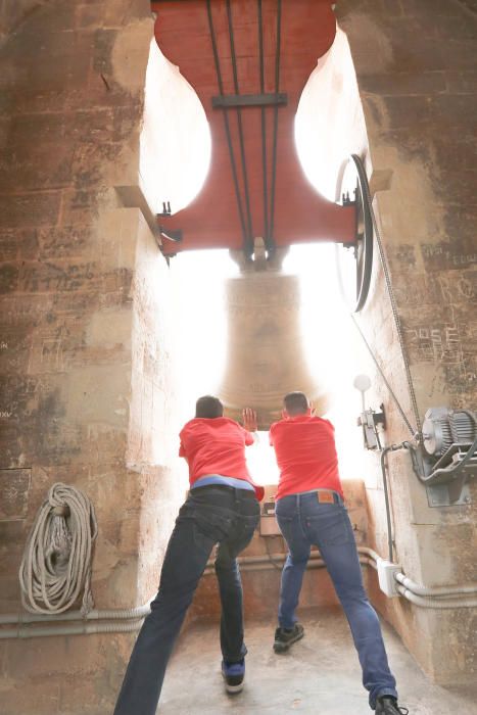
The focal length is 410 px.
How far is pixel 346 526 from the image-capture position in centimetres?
201

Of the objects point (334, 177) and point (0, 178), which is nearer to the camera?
point (0, 178)

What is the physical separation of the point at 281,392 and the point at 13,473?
1726 millimetres

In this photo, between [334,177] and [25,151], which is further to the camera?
[334,177]

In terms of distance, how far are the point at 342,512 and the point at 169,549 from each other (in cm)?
90

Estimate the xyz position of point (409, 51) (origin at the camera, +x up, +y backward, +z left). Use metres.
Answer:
(2.30, -3.12, -1.28)

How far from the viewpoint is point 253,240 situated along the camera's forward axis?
2.97 m

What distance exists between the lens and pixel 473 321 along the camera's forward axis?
240 cm

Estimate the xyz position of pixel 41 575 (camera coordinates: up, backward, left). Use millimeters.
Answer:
(-1026, -1946, 927)

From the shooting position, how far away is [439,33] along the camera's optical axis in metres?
3.24

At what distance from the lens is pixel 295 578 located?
2352 mm

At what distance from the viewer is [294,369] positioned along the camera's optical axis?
9.93ft

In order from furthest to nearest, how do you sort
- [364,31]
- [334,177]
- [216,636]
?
[334,177] → [364,31] → [216,636]

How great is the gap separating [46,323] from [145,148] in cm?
143

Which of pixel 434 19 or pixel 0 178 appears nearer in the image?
pixel 0 178

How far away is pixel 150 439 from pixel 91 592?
0.84m

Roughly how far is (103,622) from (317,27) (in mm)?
3819

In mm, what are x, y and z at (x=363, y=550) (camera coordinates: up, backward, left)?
(-1402, -3014, -908)

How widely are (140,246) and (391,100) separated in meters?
2.04

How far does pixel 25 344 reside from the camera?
2365 millimetres

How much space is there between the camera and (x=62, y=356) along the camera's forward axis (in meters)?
2.34

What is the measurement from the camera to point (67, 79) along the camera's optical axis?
120 inches

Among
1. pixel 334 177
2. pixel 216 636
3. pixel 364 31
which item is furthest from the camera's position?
pixel 334 177
